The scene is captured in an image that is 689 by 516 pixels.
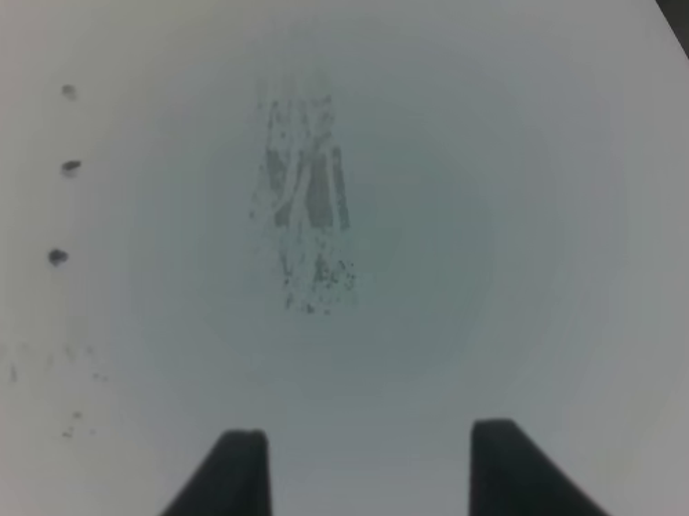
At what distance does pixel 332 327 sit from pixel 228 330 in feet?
0.173

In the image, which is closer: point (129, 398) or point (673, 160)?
point (129, 398)

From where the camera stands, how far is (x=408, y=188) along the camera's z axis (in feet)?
1.596

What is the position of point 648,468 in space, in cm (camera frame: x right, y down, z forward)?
(13.8, 9.6, 38.5)

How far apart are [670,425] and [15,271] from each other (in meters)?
0.339

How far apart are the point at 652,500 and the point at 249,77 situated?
34.6 centimetres

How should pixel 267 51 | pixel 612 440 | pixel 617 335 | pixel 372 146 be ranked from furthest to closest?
pixel 267 51 > pixel 372 146 > pixel 617 335 > pixel 612 440

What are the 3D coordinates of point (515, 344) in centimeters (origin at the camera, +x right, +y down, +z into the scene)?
(8.6, 4.3, 42.2)

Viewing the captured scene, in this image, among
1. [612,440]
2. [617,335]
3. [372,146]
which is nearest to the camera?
[612,440]

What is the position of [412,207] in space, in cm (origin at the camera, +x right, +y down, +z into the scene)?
(3.9, -2.9, 47.7)

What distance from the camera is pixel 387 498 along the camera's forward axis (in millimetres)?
370

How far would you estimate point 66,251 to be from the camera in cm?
45.1

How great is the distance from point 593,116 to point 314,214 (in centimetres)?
19.5

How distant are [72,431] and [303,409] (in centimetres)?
10.7

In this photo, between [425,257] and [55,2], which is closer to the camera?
[425,257]

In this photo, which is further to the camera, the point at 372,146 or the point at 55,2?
the point at 55,2

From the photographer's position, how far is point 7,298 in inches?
16.94

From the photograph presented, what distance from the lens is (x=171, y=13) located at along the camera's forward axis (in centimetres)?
58.7

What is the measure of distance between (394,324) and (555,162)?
158 mm

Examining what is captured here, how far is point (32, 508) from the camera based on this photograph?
10.4 cm

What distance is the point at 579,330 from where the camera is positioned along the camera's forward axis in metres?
0.429

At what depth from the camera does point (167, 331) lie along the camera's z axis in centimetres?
42.0

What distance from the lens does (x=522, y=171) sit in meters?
0.498
